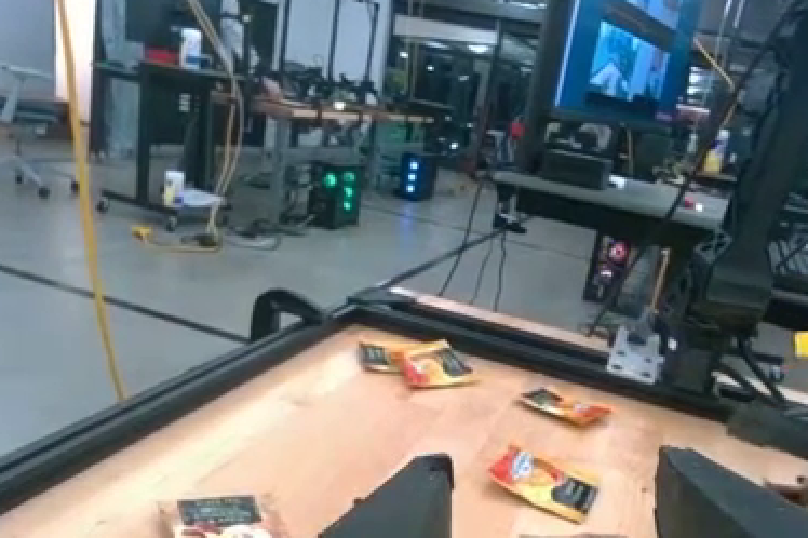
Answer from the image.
1. Quick one: gripper-relative move to the dark green label seen at (230, 510), all three components? Answer in a sentence.
For the jaws to reach the dark green label seen at (230, 510), they need to travel 158 mm to the left, 173 mm down and 252 mm forward.
